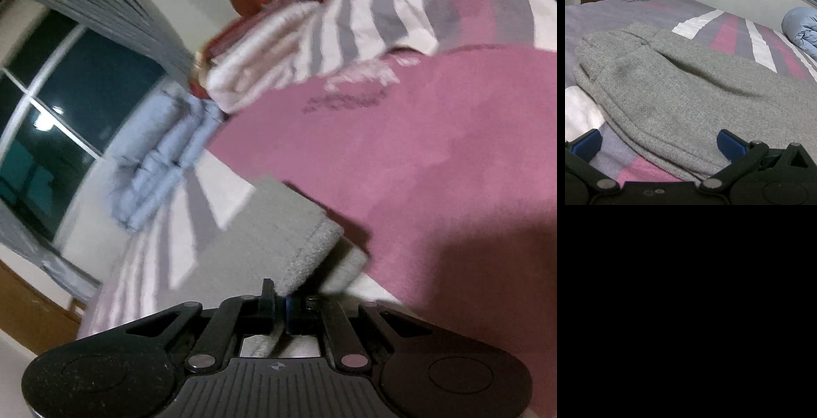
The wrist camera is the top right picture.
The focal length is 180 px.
Depth estimate for the point at (754, 124), please. In inches, please. Tell me briefly.
Answer:
Looks like 6.5 inches.
What's the distance to the point at (703, 80) from the camera position? In inches, please. Tell me briefly.
Answer:
7.9 inches or so.
Along the viewing direction, how far away is the point at (692, 64)? In inches, please. Answer in a sentence.
Answer:
The camera is 8.0 inches from the point at (692, 64).
please estimate depth for the point at (712, 53)
In inches, please. Answer in a sentence.
Answer:
The point at (712, 53) sits about 10.2 inches away.
Identify whichever of the point at (644, 17) and the point at (679, 8) lies farther from the camera. Answer in a sentence.
Answer:
The point at (679, 8), it's more distant.
How far is the point at (622, 179) from me, looking through this camera? In inches, please. Answer in a sentence.
Answer:
I'd estimate 3.9 inches.
